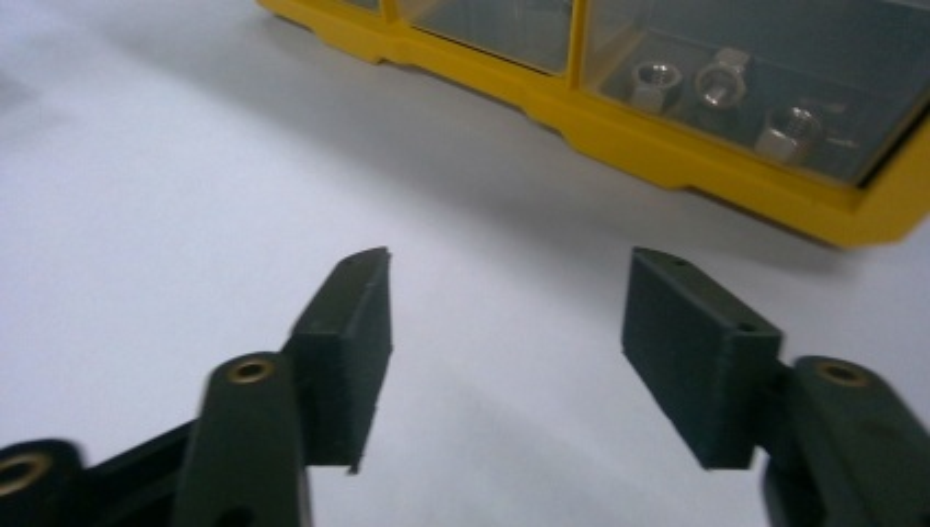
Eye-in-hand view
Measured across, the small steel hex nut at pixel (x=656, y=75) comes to 18 mm.
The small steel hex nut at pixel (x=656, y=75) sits 187 mm from the camera.
